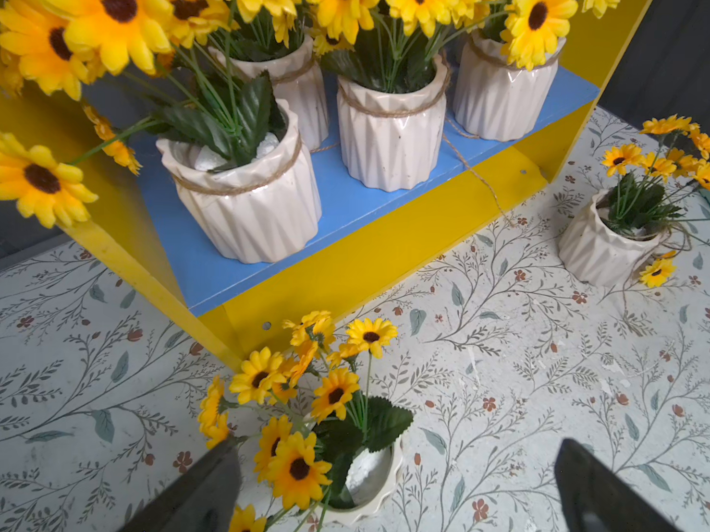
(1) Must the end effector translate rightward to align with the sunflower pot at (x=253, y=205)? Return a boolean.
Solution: false
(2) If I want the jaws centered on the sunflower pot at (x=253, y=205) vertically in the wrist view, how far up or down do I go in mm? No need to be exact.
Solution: For the arm to point straight at the sunflower pot at (x=253, y=205), its up/down shift in the gripper's own frame is 32 millimeters up.
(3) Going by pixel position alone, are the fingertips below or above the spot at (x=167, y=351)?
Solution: In the picture, the fingertips are below the spot at (x=167, y=351).
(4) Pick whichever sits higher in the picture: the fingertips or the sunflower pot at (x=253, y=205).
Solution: In the picture, the sunflower pot at (x=253, y=205) appears higher than the fingertips.
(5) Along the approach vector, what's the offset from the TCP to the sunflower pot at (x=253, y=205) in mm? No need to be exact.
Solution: The forward distance from the fingertips along the tool axis to the sunflower pot at (x=253, y=205) is 133 millimeters.
